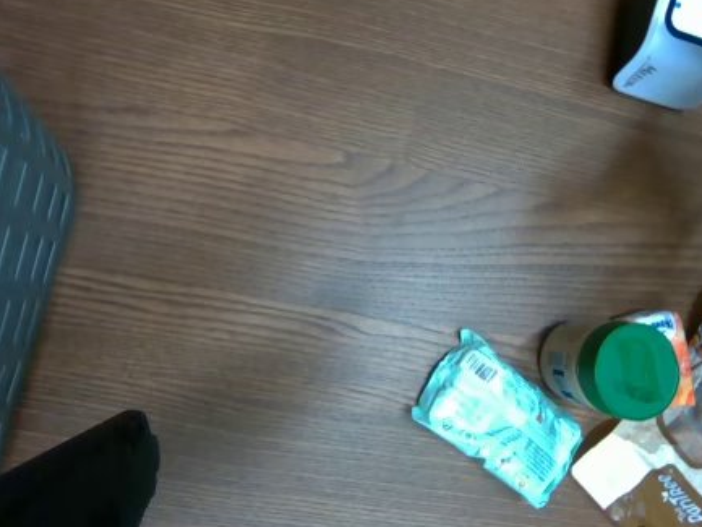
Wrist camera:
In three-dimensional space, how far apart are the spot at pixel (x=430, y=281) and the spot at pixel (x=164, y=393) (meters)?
roughly 0.209 m

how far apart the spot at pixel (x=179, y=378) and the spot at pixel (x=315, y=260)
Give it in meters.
roughly 0.127 m

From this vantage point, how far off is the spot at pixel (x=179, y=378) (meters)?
roughly 0.390 m

